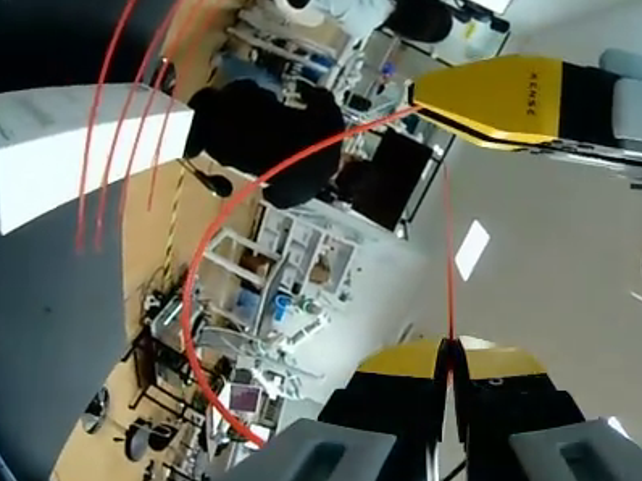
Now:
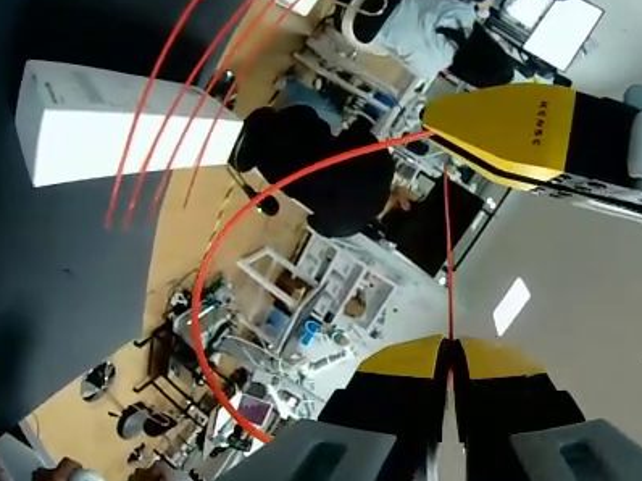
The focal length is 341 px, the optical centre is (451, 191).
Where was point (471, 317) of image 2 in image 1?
[432, 263]
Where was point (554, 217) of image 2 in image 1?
[503, 157]
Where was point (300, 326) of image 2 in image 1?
[271, 303]
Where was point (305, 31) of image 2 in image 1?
[237, 4]
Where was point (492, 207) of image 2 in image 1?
[440, 154]
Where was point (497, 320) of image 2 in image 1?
[460, 264]
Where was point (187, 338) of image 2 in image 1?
[168, 342]
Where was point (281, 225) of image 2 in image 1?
[236, 204]
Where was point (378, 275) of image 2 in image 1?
[337, 237]
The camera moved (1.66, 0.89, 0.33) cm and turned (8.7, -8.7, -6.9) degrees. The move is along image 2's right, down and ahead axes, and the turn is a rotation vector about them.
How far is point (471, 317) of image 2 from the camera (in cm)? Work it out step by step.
Match in image 1: (432, 263)
Lens distortion: too large to triangulate
Estimated depth ~ 455.7 cm
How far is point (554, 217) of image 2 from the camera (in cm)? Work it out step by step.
Match in image 1: (503, 157)
Lens distortion: small
With the camera's turn undone = (503, 157) rotated by (-8.7, 8.7, 6.9) degrees = (558, 219)
Disparity in x = 558 - 554 = 4 px, too small to triangulate
Estimated depth ~ 416.6 cm
